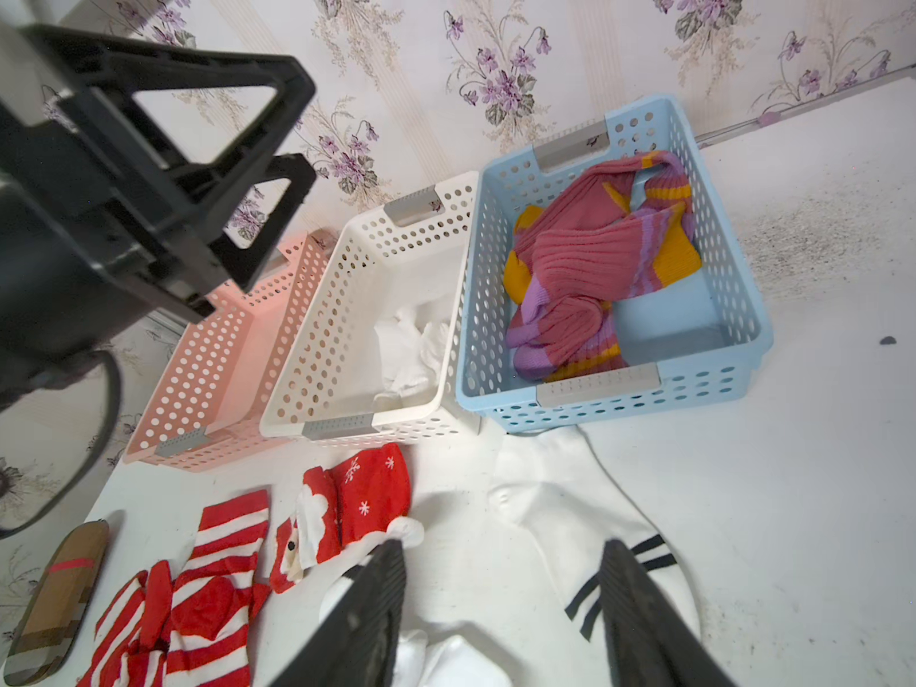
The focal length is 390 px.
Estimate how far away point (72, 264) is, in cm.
13.1
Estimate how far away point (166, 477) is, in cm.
54.5
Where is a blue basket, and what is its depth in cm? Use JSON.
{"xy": [695, 335], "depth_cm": 32.6}
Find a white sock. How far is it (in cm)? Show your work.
Pixel: (555, 492)
Edge pixels: (549, 572), (638, 510)
Size in the image = √((638 − 549)² + (572 − 510)²) = 108 px
Actual size ≈ 7.6 cm
Distance from the camera = focal length × actual size ÷ size in the image = 390 × 7.6 ÷ 108 = 27.4 cm
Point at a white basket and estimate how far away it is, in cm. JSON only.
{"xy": [402, 251], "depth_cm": 55.6}
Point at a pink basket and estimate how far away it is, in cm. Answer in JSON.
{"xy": [230, 402], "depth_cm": 56.9}
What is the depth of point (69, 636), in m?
0.447
